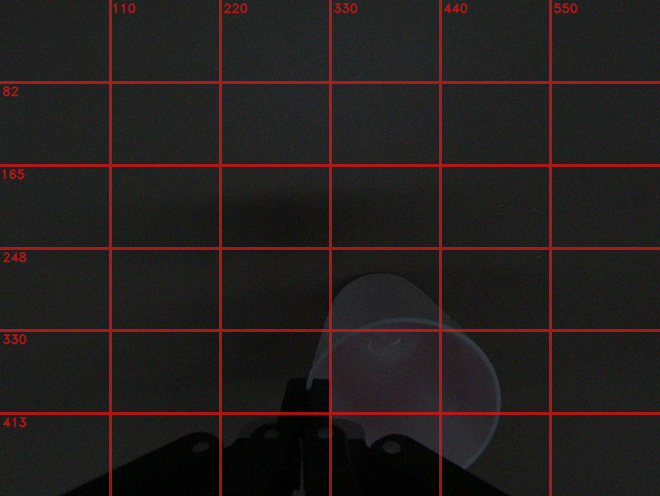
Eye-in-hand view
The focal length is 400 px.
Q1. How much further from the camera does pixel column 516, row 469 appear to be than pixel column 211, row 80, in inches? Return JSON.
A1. {"estimate_in": 2.7}

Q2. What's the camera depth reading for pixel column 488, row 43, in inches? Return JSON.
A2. {"estimate_in": 7.6}

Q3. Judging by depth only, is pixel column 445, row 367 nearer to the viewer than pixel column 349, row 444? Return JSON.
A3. {"estimate": false}

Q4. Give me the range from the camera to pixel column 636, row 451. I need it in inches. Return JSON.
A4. {"estimate_in": 10.3}

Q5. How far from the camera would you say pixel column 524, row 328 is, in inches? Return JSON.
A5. {"estimate_in": 9.2}

